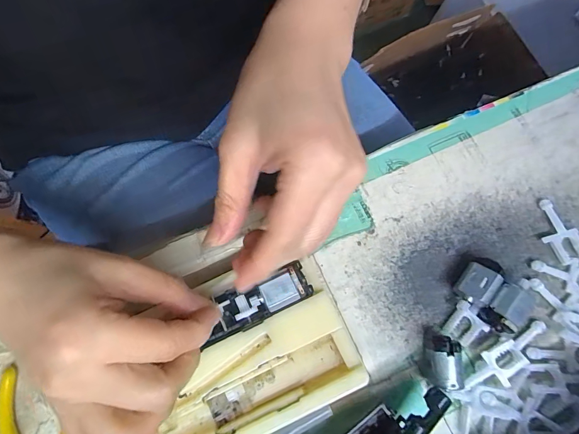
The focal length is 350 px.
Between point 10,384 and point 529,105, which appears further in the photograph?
point 529,105

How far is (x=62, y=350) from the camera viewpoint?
129 mm

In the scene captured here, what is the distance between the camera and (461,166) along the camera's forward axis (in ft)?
0.807

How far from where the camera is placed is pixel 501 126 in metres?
0.255

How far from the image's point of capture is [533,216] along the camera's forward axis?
24.1 cm

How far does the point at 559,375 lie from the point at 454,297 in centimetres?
6.6

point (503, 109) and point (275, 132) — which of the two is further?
point (503, 109)

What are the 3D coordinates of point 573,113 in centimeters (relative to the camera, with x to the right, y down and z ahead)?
(19.3, -7.1, 25.8)

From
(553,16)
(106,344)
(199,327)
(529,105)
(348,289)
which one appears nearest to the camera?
(106,344)

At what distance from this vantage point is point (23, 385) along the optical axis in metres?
0.210

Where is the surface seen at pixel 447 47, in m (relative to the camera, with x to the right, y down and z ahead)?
(0.289, -0.313, 0.677)

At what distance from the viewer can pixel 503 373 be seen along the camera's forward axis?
211 mm

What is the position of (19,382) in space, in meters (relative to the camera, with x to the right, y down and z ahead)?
(-0.173, 0.106, 0.210)

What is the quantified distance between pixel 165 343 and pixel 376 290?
5.28 inches

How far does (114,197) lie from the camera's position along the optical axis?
27.8 centimetres

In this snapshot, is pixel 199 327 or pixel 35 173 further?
pixel 35 173

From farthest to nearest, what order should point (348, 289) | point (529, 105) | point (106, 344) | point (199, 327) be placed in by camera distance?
point (529, 105), point (348, 289), point (199, 327), point (106, 344)

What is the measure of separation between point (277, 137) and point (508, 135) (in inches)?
7.43

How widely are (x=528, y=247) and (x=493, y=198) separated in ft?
0.120

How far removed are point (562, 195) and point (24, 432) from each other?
372mm

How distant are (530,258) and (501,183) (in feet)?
0.166

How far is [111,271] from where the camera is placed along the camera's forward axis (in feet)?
0.543

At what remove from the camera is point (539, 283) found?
0.227 metres
